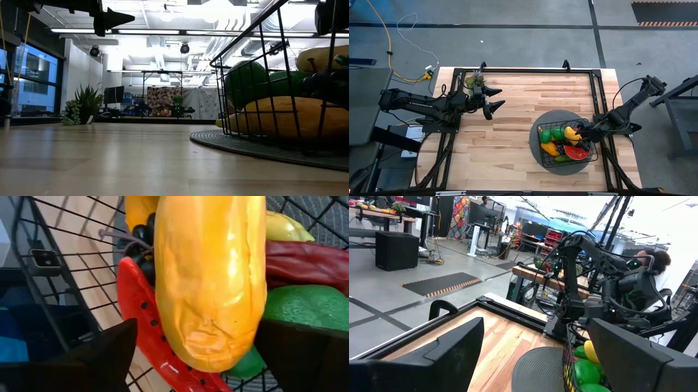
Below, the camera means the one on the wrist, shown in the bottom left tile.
fingertip move to the watermelon slice at 141,310: Left by 1.4 in, up by 0.1 in, forward by 0.6 in.
Vertical direction from the tool axis to the red chili at 305,261 in wrist view: Up.
the red chili at 305,261 forward distance from tips along the gripper's pointing direction: 1.0 in.
the red chili at 305,261 side-to-side offset from the jaws: Right by 3.0 in.
fingertips to the orange mango at 210,277: 1.5 in.
